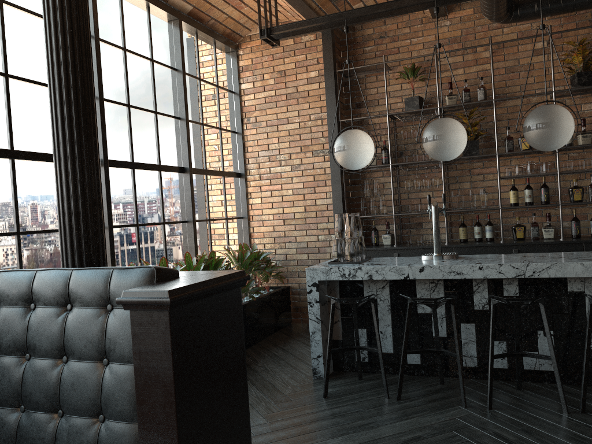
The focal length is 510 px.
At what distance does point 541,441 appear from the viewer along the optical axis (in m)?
2.83

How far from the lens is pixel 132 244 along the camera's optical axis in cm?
455

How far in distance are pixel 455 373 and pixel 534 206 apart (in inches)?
88.5

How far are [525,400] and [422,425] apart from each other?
0.80m

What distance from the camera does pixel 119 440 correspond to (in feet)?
5.17

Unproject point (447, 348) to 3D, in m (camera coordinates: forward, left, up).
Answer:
(3.95, -1.17, -0.98)

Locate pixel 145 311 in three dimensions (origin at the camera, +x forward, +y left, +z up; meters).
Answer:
(1.48, 0.43, -0.26)

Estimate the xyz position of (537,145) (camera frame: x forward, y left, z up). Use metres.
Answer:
(3.71, -1.74, 0.55)

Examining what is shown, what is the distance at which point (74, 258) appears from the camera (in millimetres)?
2322

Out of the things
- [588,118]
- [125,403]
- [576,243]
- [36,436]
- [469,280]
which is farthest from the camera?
[588,118]

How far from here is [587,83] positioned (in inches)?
203

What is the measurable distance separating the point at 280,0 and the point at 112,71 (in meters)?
1.98

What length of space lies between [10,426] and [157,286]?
2.59ft

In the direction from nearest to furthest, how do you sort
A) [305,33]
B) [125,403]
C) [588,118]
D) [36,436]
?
[125,403]
[36,436]
[305,33]
[588,118]

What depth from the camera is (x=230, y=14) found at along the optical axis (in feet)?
19.0

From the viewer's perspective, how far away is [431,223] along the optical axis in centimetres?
602

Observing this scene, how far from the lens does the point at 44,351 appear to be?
175cm

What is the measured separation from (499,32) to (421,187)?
6.22 feet

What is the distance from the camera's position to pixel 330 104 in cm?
600

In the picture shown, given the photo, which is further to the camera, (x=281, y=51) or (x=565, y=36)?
(x=281, y=51)

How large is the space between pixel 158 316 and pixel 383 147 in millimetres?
5110

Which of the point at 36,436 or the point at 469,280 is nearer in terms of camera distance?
the point at 36,436

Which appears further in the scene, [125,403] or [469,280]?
[469,280]
